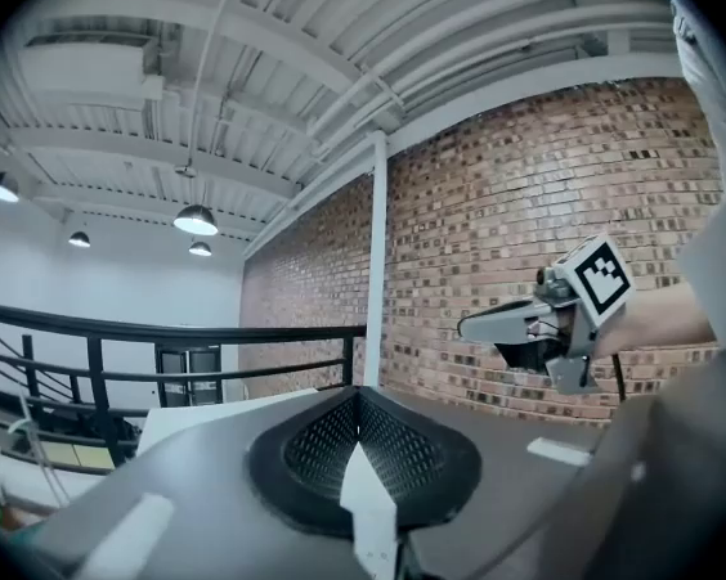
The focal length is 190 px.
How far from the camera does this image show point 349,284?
5.567 feet

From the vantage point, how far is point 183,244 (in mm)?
3917

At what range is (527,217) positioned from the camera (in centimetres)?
77.7

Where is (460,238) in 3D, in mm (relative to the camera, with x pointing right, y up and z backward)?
(557, 297, -1038)

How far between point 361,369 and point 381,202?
4.202ft

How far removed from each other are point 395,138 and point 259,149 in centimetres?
176.7

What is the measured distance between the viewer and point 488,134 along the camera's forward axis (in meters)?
0.900

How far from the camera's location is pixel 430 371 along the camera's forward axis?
108.2 cm

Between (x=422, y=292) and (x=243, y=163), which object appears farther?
(x=243, y=163)

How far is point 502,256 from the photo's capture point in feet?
2.837

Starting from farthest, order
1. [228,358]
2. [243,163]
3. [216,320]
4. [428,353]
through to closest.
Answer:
[228,358] > [216,320] > [243,163] > [428,353]

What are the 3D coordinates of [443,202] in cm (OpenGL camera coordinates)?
(50.9, 55.5, -112.8)

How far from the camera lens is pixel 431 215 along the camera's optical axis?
118.3 cm

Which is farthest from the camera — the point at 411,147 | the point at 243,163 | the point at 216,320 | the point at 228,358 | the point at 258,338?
the point at 228,358

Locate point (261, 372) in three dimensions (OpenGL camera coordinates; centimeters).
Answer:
(-55.9, -45.7, -95.5)

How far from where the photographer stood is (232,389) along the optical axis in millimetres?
4744

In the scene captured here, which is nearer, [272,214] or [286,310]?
[286,310]

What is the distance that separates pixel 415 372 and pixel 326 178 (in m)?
2.079

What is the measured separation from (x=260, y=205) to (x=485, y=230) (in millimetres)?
3932

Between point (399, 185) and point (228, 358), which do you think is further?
point (228, 358)

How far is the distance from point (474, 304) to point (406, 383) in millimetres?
664

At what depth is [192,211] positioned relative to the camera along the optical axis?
1.558 meters

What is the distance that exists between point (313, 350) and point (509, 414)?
1.814 m
